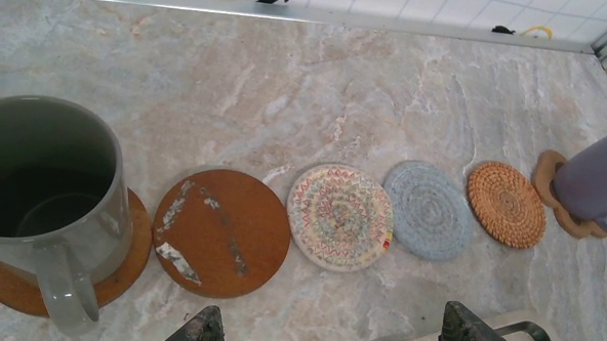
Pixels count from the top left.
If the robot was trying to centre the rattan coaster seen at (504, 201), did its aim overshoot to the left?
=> Yes
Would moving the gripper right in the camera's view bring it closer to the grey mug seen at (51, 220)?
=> No
